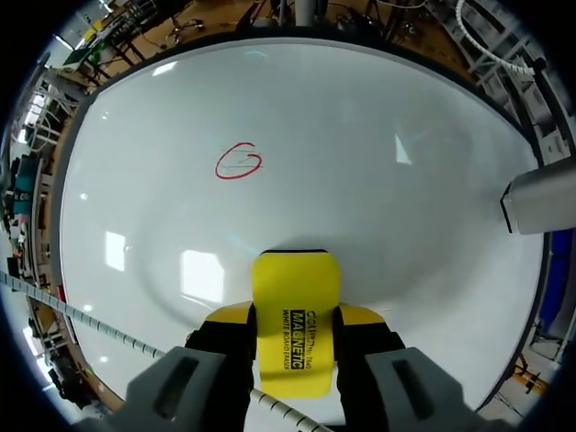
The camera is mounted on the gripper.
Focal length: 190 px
1. If you measured from the camera, would the surface at x=401, y=245 or the eraser near x=292, y=322 be closer?
That's the eraser near x=292, y=322.
2. Report the depth value at the surface at x=228, y=223.
Somewhere near 133mm.
3. Range to the surface at x=363, y=130?
Close to 131mm.
4. Please determine how far apart the eraser near x=292, y=322 and the surface at x=320, y=209 are.
~74mm
5. distance the surface at x=227, y=186 and the surface at x=400, y=233
Straight line: 131mm.
